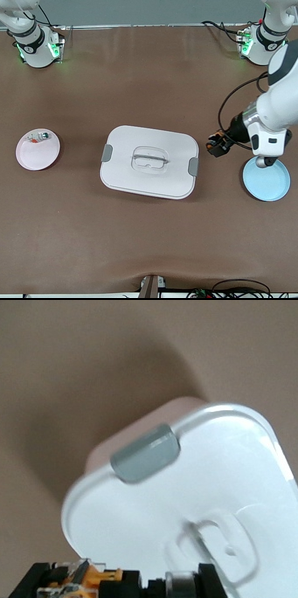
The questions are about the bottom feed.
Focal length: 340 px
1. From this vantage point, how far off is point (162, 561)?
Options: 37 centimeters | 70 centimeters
37 centimeters
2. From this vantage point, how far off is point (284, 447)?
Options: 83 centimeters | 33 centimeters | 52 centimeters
52 centimeters
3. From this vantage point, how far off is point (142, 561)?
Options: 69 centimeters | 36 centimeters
36 centimeters
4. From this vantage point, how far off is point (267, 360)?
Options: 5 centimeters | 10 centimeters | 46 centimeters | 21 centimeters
46 centimeters
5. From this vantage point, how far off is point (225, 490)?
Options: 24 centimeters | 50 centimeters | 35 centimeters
35 centimeters
